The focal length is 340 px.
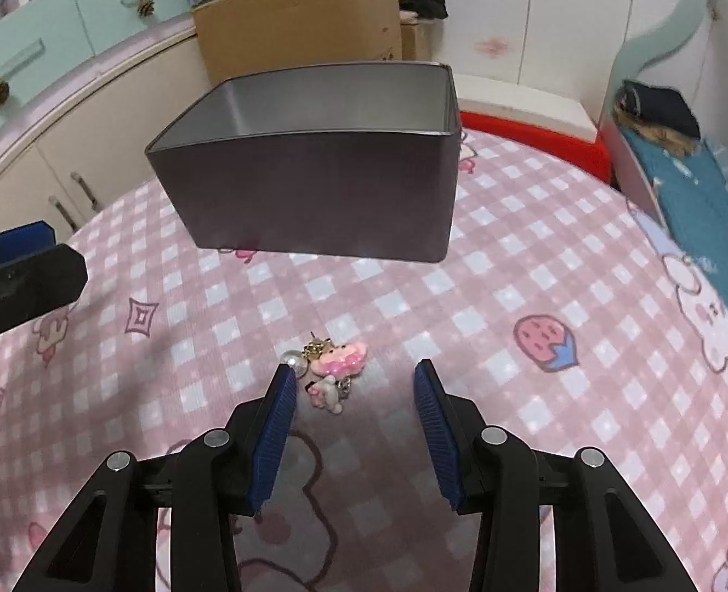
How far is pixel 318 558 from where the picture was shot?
0.300 feet

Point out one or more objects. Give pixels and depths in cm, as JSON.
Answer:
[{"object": "small pink charm", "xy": [334, 369], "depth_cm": 13.0}]

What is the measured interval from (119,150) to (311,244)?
0.728 meters

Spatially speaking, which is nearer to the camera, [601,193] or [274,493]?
[274,493]

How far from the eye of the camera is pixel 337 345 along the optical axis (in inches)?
5.41

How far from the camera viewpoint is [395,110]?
0.187 m

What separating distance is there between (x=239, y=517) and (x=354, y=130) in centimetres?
14.7

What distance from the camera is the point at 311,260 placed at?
168 mm

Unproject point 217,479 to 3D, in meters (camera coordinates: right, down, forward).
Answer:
(-0.033, 0.042, 0.064)

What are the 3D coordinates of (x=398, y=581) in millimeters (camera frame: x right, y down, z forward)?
(13, 97, 85)

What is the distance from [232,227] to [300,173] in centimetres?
5.6

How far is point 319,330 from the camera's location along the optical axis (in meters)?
0.145

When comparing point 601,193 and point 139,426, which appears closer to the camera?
point 139,426

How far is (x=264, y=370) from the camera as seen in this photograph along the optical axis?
136mm

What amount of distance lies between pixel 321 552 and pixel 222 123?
0.775 feet

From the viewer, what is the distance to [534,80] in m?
1.045

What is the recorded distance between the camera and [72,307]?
16.5 cm
